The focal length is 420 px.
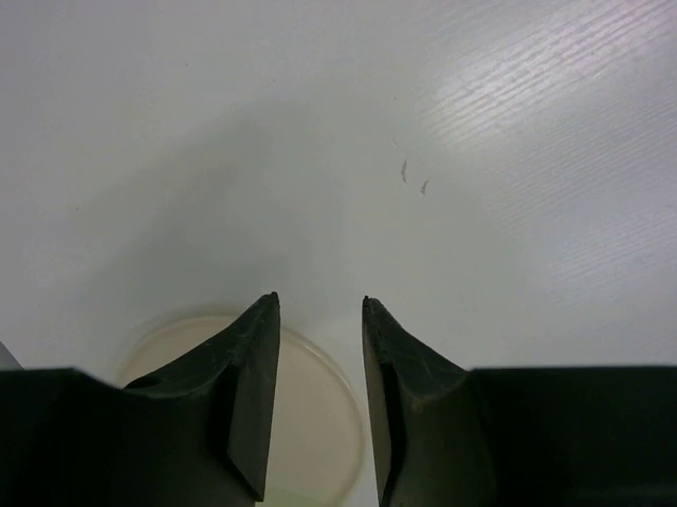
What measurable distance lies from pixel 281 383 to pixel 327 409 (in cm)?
4.1

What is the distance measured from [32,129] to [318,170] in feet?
0.642

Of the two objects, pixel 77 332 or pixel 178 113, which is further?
pixel 77 332

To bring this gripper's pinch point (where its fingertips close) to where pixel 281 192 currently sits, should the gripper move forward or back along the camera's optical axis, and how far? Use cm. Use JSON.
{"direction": "forward", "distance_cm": 12.5}

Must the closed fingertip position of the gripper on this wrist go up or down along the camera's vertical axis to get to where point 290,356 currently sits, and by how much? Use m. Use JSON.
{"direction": "down", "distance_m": 0.058}

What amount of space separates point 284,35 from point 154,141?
4.25 inches

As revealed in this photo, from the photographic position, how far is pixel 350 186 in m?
0.269

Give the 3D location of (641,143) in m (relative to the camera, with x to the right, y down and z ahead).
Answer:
(0.180, -0.067, 0.247)

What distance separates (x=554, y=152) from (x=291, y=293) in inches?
7.64

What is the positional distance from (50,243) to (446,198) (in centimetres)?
28.4

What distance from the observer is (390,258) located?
28.1 centimetres

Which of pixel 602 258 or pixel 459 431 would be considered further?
pixel 602 258

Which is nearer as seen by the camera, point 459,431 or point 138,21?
point 459,431

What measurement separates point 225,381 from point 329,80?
21.7 centimetres

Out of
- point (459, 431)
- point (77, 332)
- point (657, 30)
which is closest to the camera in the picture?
point (459, 431)

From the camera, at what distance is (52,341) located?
32.5 cm

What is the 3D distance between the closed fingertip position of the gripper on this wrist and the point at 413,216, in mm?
140

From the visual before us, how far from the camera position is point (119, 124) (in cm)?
27.0

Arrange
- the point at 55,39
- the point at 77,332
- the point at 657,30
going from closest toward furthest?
the point at 657,30
the point at 55,39
the point at 77,332

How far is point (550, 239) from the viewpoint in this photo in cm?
26.8

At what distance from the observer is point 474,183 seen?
262 mm

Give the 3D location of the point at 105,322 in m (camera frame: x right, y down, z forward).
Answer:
(-0.182, 0.053, 0.316)

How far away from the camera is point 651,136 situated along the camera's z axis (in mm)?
245

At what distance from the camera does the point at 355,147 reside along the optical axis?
262mm

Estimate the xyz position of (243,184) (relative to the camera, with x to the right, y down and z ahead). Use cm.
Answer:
(-6.6, -4.6, 27.5)

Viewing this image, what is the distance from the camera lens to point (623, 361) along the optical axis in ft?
0.948

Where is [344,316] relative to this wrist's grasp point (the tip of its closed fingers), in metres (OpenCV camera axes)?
(0.008, 0.026, 0.148)
